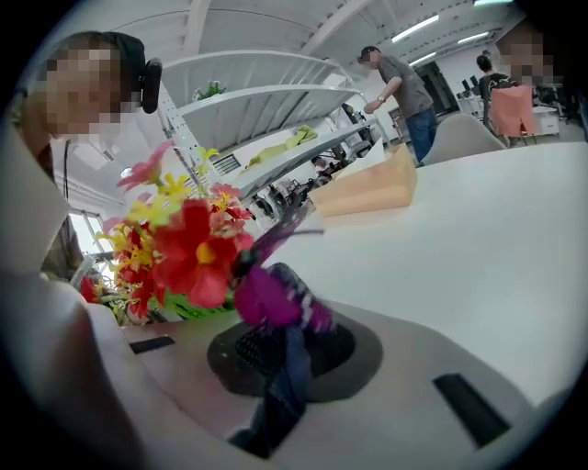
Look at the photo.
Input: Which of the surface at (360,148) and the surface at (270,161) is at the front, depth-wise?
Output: The surface at (270,161) is in front.
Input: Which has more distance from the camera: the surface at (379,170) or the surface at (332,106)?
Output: The surface at (332,106), it's more distant.
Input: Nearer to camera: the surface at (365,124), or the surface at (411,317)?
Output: The surface at (411,317) is nearer.
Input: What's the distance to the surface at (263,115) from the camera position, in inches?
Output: Somewhere near 33.7in.
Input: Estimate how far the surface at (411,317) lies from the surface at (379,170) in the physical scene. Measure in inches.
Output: Roughly 7.9in.
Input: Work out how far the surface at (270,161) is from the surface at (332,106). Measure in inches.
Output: 60.6in
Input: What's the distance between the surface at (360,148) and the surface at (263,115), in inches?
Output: I get 44.5in.
